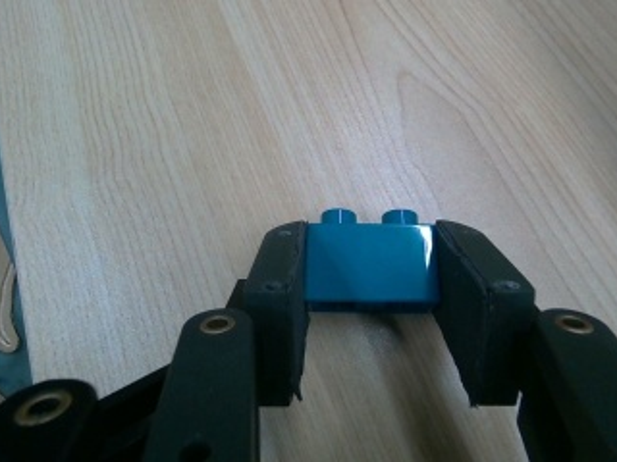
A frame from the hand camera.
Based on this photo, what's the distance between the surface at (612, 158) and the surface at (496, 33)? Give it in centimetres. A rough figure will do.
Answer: 6
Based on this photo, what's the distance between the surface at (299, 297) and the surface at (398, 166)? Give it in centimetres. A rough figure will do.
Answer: 6
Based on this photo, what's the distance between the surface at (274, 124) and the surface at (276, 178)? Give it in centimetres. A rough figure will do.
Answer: 2
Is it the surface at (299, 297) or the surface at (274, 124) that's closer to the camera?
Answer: surface at (299, 297)
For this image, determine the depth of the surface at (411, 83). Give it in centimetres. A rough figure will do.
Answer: 13
